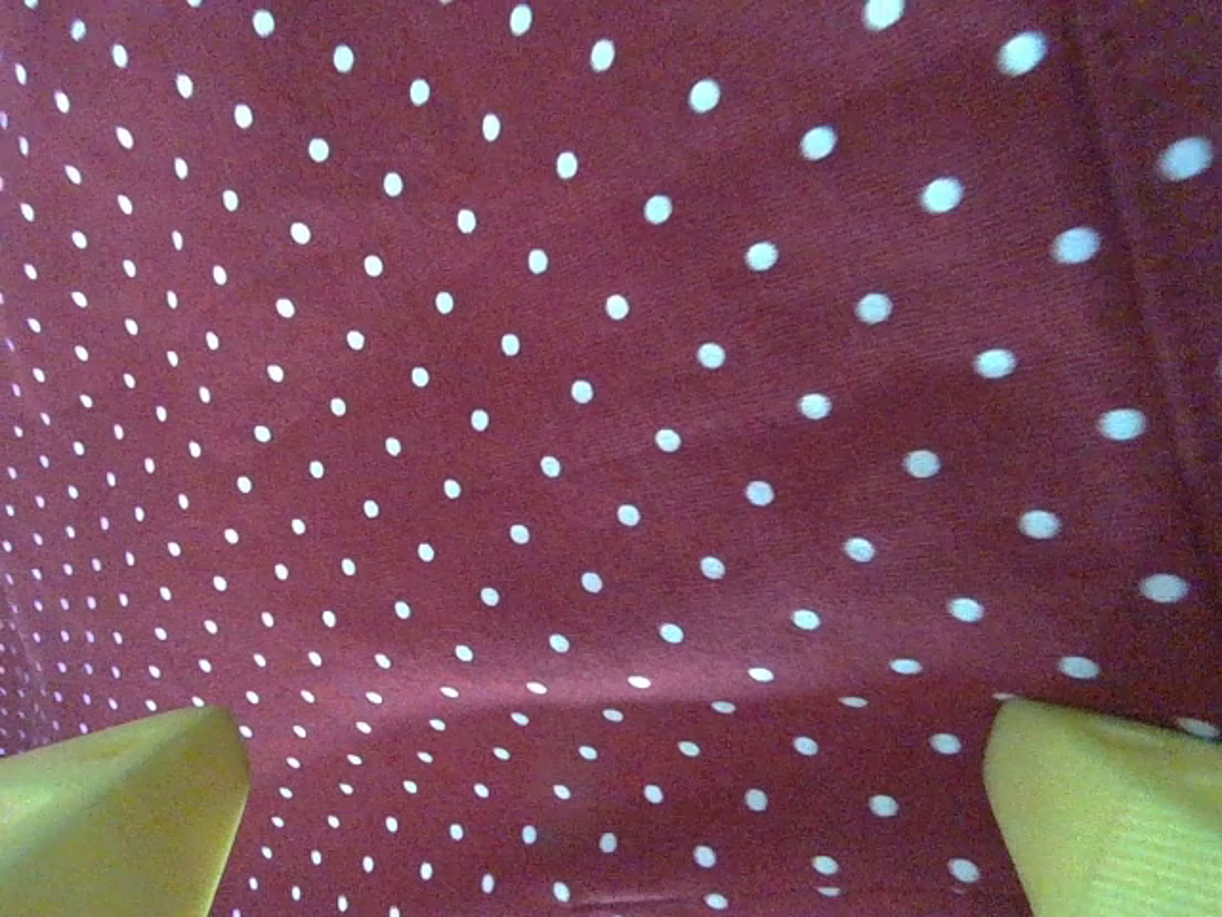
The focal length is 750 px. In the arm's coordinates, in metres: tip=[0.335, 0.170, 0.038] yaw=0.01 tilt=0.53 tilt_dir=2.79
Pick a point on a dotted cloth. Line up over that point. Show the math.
Dotted cloth: at (608, 415)
Spot straight below the gripper: (678, 669)
Offset right in the image ≈ -0.012 m
Offset up in the image ≈ 0.036 m
Image right, in the arm's axes = (cos(yaw), sin(yaw)) = (cos(0.01), sin(0.01)) = (1.000, 0.010)
Image up, in the arm's axes = (-sin(yaw), cos(yaw)) = (-0.010, 1.000)
Move = offset right × image right + offset up × image up = -0.012 × (1.000, 0.010) + 0.036 × (-0.010, 1.000) = (-0.012, 0.036) m
Goal = tip + move = (0.335, 0.170) + (-0.012, 0.036) = (0.323, 0.206) m
Length of the move = √((-0.012)² + 0.036²) = 0.038 m
Lined up already (within 0.02 m)? 0.038 ≥ 0.02, so no
